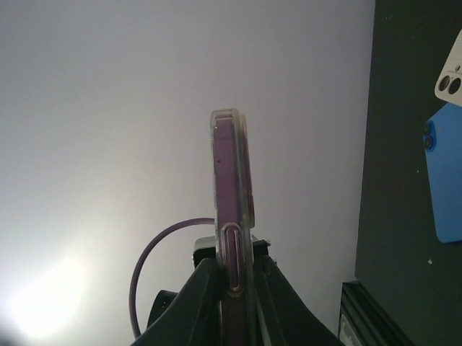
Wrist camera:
- how far is the blue phone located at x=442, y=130 off the gripper centerline, left or right?
A. left: 229 mm B. right: 229 mm
- B.
- How much approach distance remains between the fingertips and the blue phone?
A. 467 mm B. 230 mm C. 56 mm D. 114 mm
- B.
